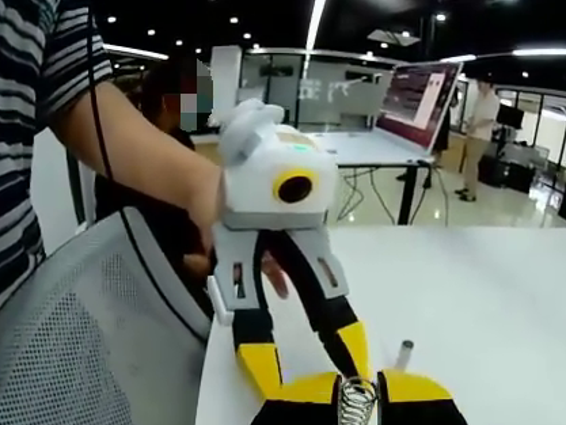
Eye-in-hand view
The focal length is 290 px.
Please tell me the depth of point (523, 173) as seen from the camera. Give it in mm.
3372
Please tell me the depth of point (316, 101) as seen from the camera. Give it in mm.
5221
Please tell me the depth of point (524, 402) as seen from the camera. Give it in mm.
172
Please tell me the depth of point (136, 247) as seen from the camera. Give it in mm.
279
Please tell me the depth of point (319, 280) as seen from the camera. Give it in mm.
194
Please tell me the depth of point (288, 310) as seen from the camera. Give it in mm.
363
